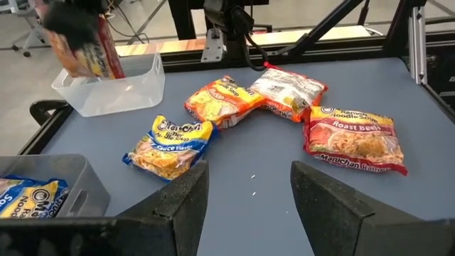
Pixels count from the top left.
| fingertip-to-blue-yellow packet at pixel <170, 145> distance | 26 centimeters |
